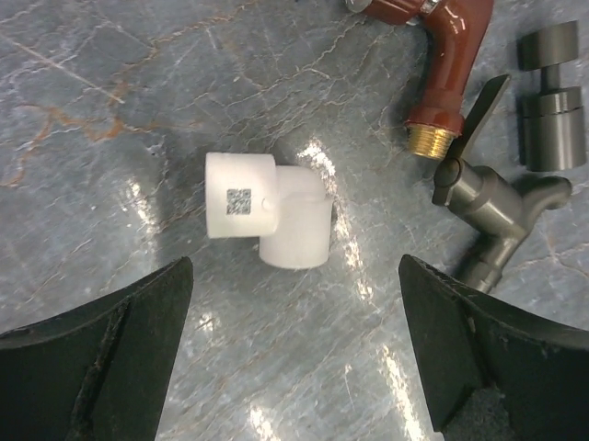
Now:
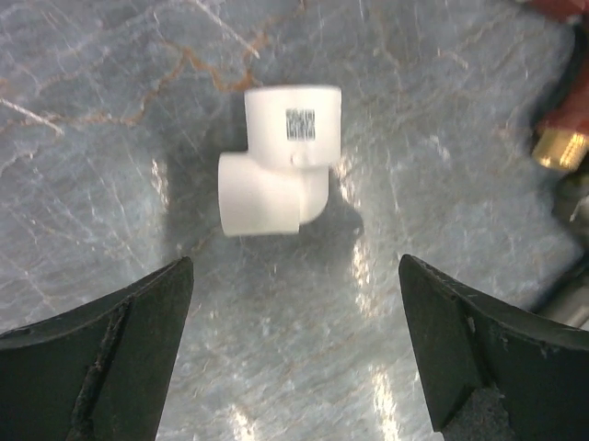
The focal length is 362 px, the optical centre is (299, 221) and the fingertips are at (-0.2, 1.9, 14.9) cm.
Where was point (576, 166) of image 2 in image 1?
[443, 155]
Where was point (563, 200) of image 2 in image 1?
[439, 187]
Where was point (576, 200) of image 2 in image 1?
[449, 186]
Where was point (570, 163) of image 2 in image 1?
[436, 152]
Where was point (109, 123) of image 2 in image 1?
out of view
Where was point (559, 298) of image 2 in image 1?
[464, 274]
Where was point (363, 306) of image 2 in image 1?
[280, 314]
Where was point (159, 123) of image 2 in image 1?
[42, 181]
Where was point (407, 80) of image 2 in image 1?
[272, 100]
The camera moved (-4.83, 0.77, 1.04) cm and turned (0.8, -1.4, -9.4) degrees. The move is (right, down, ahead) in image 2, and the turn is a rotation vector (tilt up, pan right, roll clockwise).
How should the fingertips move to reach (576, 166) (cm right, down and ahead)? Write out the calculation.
In image 1: (443, 155)
Lens distortion: small
With the camera's turn undone = (443, 155) rotated by (-0.8, 1.4, 9.4) degrees = (462, 185)
Disparity in x = 462 - 576 = -114 px
Pixels from centre = 462 - 299 = 163 px
Depth = (focal length * move right - pixels from centre * move ahead) / disparity = (362 * (-4.83) - 163 * 1.04) / (-114) = (-1748.46 - 169.52) / (-114) = -1917.98 / (-114) = 16.8 cm
Right of the camera: about 13.0 cm
Down from the camera: about -2.6 cm
Offset = (right, down, depth) - fingertips = (13.0, -2.6, 16.8) - (-0.2, 1.9, 14.9) = (13.2, -4.5, 1.9) cm
Would closing now pinch that exact spot? no
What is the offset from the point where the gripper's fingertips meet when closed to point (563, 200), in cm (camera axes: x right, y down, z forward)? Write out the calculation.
In image 1: (439, 187)
Lens distortion: small
With the camera's turn undone = (439, 187) rotated by (-0.8, 1.4, 9.4) degrees = (452, 216)
Disparity in x = 452 - 563 = -111 px
Pixels from centre = 452 - 299 = 153 px
Depth = (focal length * move right - pixels from centre * move ahead) / disparity = (362 * (-4.83) - 153 * 1.04) / (-111) = (-1748.46 - 159.12) / (-111) = -1907.58 / (-111) = 17.2 cm
Right of the camera: about 12.7 cm
Down from the camera: about -1.0 cm
Offset = (right, down, depth) - fingertips = (12.7, -1.0, 17.2) - (-0.2, 1.9, 14.9) = (12.9, -2.9, 2.3) cm
Would closing now pinch that exact spot? no
